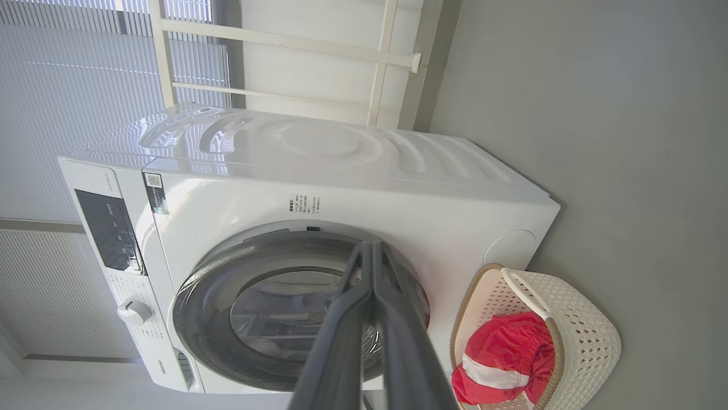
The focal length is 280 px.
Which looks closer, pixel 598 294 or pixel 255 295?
pixel 598 294

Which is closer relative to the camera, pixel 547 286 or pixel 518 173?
pixel 547 286

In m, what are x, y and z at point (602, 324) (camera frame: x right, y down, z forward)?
(0.333, 0.170, 0.376)

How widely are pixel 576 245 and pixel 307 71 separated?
100.1 centimetres

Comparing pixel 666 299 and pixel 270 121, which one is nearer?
pixel 666 299

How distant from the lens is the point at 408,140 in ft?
2.183

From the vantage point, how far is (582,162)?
0.454 metres

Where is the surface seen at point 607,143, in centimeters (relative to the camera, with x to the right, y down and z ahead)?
(37.0, -9.0, 41.3)

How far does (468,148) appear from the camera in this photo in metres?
0.682

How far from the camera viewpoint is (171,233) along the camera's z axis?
0.421m

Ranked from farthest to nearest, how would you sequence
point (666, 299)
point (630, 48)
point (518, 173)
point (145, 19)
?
point (145, 19) > point (518, 173) > point (630, 48) > point (666, 299)

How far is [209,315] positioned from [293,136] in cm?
36.9

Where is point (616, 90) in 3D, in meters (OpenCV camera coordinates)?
(0.378, -0.169, 0.402)

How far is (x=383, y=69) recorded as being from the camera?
1027mm

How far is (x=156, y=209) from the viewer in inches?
15.84

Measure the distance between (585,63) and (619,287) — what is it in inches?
14.40

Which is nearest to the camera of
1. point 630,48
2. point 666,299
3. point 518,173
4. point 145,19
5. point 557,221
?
point 666,299

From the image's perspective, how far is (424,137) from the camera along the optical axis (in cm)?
71.0

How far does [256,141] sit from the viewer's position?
1.721 feet

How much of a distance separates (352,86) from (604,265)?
964 mm

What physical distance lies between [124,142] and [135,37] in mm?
840

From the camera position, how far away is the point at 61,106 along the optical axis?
3.374 ft

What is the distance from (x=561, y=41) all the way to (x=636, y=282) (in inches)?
17.26
